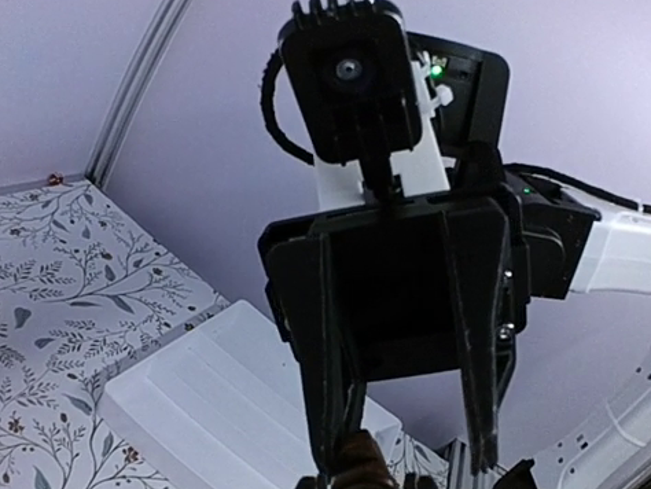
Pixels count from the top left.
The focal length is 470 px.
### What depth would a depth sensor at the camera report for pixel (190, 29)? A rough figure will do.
26 in.

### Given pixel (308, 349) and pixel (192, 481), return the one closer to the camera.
pixel (308, 349)

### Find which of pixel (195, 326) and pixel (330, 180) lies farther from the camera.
Probably pixel (195, 326).

